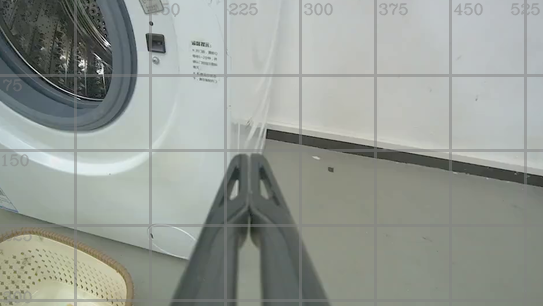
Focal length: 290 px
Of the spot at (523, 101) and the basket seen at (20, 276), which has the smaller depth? The basket seen at (20, 276)
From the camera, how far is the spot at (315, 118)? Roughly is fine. 92 cm
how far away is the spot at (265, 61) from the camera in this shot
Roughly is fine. 60 cm
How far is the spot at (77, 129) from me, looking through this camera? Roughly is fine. 44 cm
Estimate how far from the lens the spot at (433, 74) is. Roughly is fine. 79 cm
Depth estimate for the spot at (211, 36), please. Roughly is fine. 29 cm
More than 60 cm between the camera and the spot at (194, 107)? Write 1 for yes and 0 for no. 0
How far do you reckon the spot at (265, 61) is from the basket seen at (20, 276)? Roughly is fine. 65 cm
